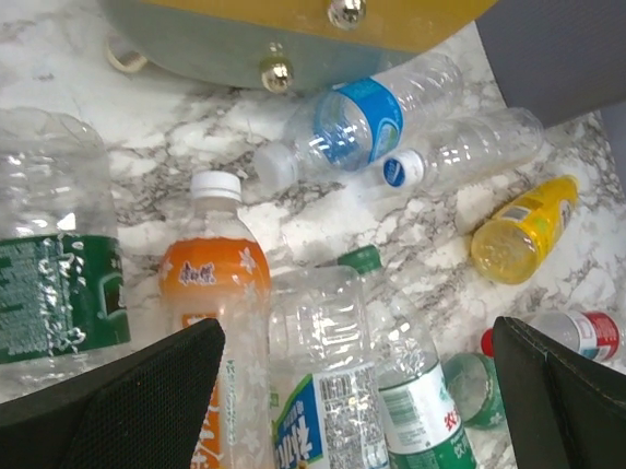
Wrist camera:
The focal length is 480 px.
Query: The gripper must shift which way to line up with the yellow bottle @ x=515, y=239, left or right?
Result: right
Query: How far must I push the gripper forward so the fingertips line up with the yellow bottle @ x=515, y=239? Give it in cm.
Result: 22.8
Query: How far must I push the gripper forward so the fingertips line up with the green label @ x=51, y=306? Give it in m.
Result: 0.041
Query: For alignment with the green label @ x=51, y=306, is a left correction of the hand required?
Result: Yep
